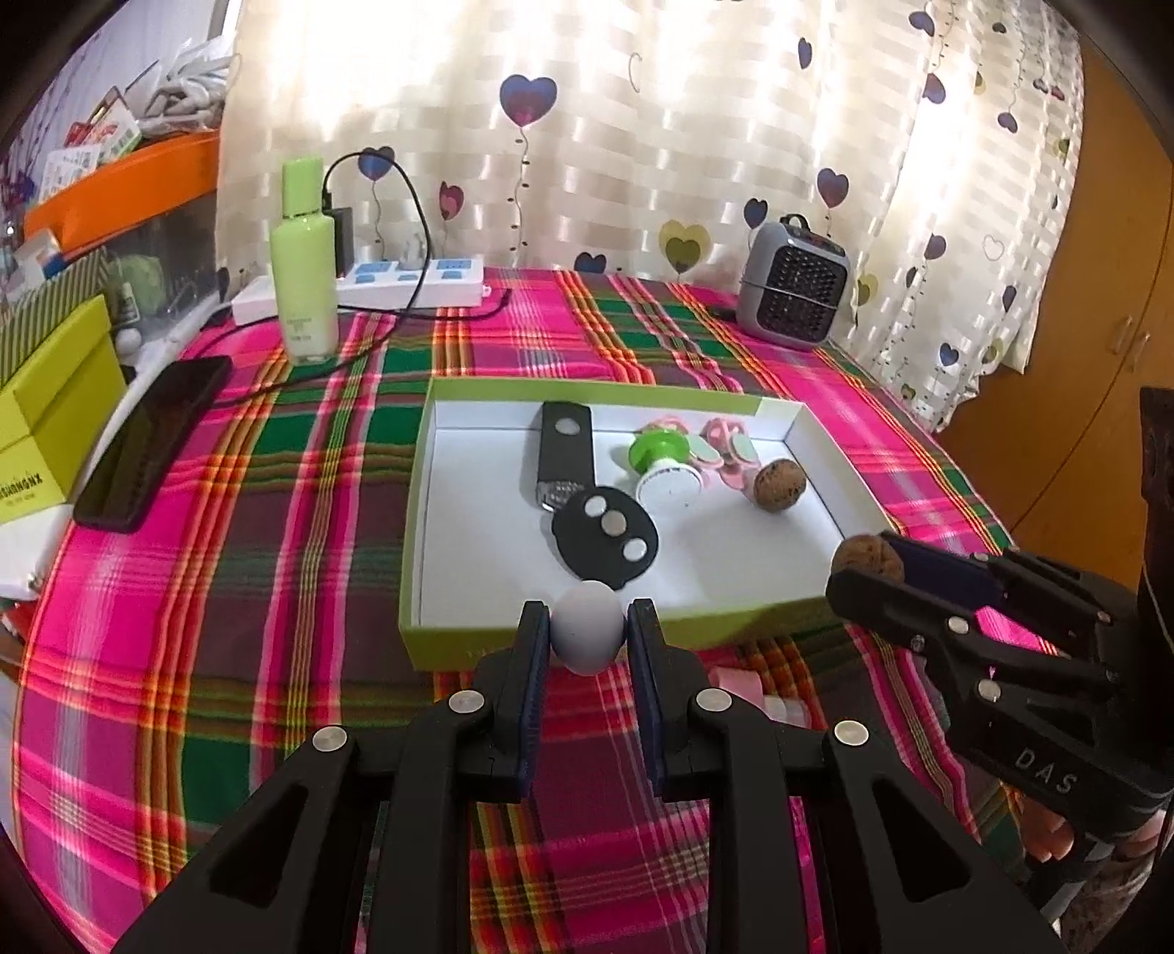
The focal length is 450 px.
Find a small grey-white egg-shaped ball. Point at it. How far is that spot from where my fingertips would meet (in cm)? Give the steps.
Where the fingertips would meet: pixel (585, 616), depth ≈ 13.1 cm
Small grey-white egg-shaped ball: pixel (587, 637), depth ≈ 11.1 cm
Ahead = object depth - fingertip depth = 11.1 - 13.1 = -2.0 cm
Right of the fingertips ≈ 0.0 cm
Down from the fingertips ≈ 0.0 cm
Total distance = sqrt(ahead^2 + right^2 + down^2) = sqrt((-2.0)^2 + 0.0^2 + 0.0^2) = 2.0 cm
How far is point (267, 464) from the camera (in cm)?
20.7
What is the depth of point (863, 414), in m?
0.373
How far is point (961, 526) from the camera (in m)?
0.279
